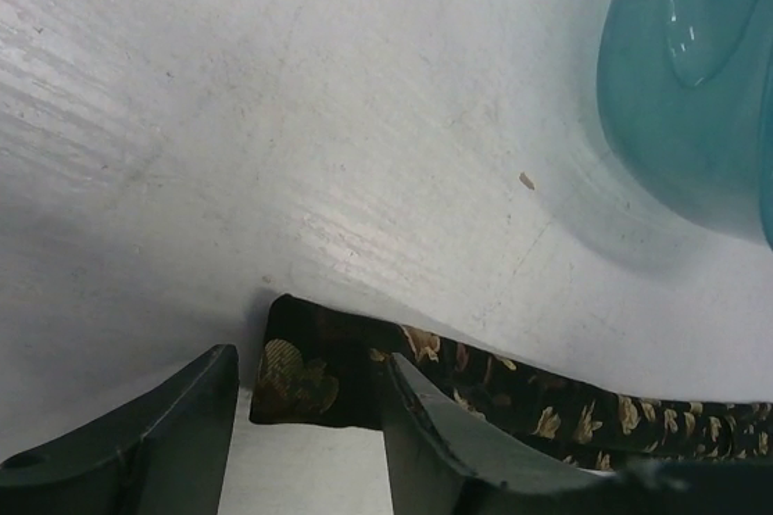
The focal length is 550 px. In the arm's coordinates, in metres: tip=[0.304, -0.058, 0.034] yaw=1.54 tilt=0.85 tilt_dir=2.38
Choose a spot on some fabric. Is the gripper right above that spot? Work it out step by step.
Fabric: at (321, 356)
Going straight down, the gripper lands at: (280, 346)
Gap right in the picture ≈ 0.013 m
Gap up in the picture ≈ -0.006 m
Picture right, in the arm's axes = (cos(yaw), sin(yaw)) = (cos(1.54), sin(1.54)) = (0.031, 1.000)
Picture up, in the arm's axes = (-sin(yaw), cos(yaw)) = (-1.000, 0.031)
Move = gap right · picture right + gap up · picture up = 0.013 · (0.031, 1.000) + (-0.006) · (-1.000, 0.031) = (0.006, 0.013) m
New position = tip + move = (0.304, -0.058) + (0.006, 0.013) = (0.310, -0.045) m
Distance to move = √(0.006² + 0.013²) = 0.014 m
Lined up (within 0.02 m)? 0.014 < 0.02, so yes
